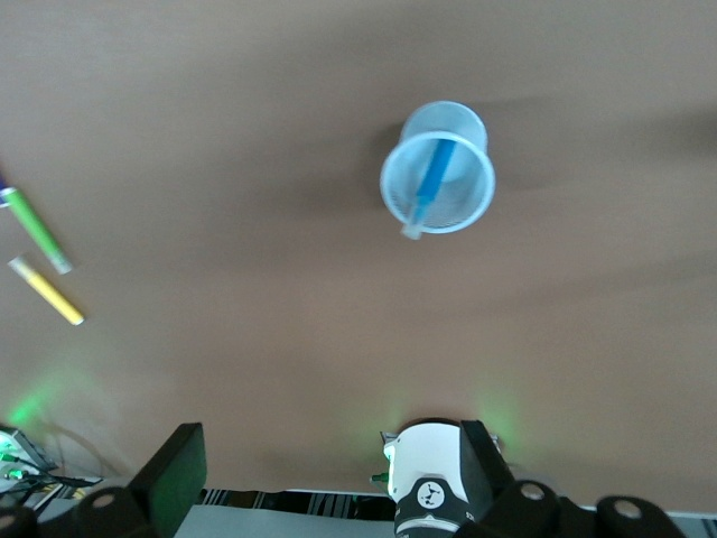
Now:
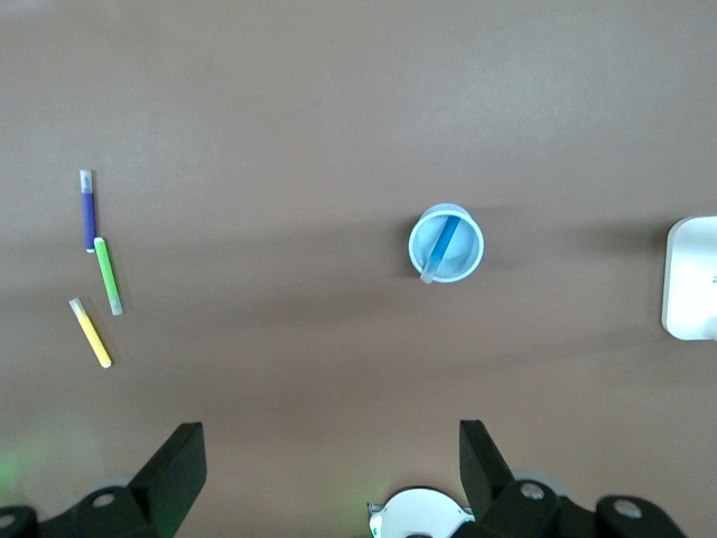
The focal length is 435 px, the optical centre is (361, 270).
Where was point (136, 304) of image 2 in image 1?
[83, 258]
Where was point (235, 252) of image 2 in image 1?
[173, 192]
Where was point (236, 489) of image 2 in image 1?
[247, 420]
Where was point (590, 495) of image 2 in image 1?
[626, 424]
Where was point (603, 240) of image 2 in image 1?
[684, 135]
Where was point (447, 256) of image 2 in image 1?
[447, 176]
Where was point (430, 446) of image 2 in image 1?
[442, 383]
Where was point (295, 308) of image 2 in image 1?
[262, 252]
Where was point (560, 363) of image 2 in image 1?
[602, 298]
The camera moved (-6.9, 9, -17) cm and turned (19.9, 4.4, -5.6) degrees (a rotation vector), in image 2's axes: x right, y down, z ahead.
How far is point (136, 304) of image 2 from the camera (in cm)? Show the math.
In image 1: (83, 258)
Lens distortion: small
Corrected for the turn = (83, 258) rotated by (-19.9, -4.4, 5.6) degrees = (15, 385)
Parallax in x = 15 - 136 = -121 px
Pixels from centre = 15 - 361 = -346 px
Depth = (focal length × move right - pixels from centre × move ahead) / parallax = (435 × (-6.9) - (-346) × (-17)) / (-121) = (-3001.5 - 5882) / (-121) = -8883.5 / (-121) = 73.4 cm
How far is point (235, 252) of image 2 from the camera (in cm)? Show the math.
In image 1: (173, 192)
Lens distortion: small
Corrected for the turn = (173, 192) rotated by (-19.9, -4.4, 5.6) degrees = (135, 324)
Parallax in x = 135 - 235 = -100 px
Pixels from centre = 135 - 361 = -226 px
Depth = (focal length × move right - pixels from centre × move ahead) / parallax = (435 × (-6.9) - (-226) × (-17)) / (-100) = (-3001.5 - 3842) / (-100) = -6843.5 / (-100) = 68.4 cm
